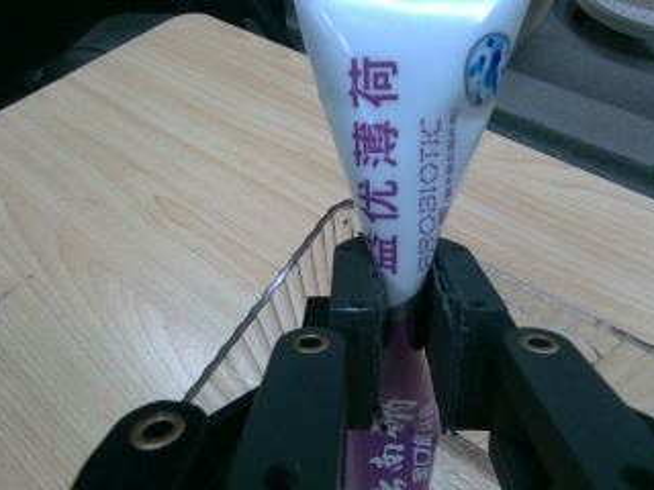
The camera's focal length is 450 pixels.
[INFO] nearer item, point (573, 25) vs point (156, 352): Point (156, 352).
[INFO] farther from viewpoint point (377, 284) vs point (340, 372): Point (377, 284).
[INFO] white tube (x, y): (407, 131)
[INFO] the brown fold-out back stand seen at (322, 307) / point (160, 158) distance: Not in frame.
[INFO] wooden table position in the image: (109, 194)
